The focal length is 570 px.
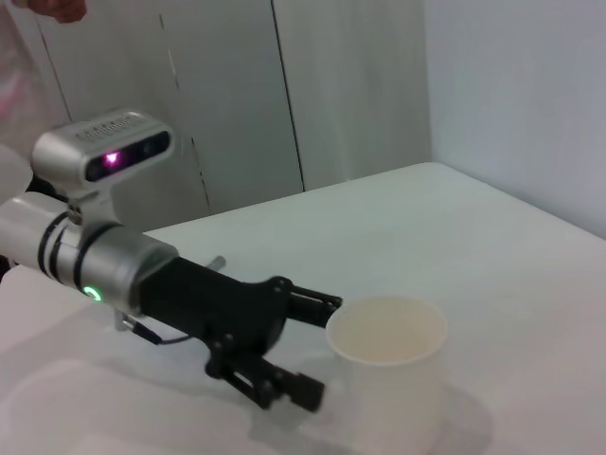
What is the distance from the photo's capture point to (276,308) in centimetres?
36.4

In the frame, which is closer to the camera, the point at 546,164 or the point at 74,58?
the point at 546,164

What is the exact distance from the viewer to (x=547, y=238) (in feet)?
1.971

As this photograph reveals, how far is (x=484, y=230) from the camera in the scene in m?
0.634

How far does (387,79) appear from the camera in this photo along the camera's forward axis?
3.652 feet

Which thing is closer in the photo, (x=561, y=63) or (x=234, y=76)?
(x=561, y=63)

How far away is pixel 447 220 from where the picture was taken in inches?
26.33

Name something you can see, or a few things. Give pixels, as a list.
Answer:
- cup (387, 355)

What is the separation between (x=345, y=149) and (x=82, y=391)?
1021mm

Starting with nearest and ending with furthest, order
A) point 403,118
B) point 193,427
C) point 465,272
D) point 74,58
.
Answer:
point 193,427, point 465,272, point 403,118, point 74,58

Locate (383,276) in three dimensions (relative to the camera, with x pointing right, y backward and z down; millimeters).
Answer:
(73, -570, 47)

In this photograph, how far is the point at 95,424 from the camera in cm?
42.6

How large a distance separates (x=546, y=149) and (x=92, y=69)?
4.234 ft

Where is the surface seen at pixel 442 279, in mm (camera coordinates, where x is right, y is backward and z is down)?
(128, -552, 48)

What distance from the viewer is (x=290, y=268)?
1.993ft

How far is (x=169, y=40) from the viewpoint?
1531mm

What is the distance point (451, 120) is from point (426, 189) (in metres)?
0.119

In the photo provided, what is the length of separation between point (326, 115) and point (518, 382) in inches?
43.31
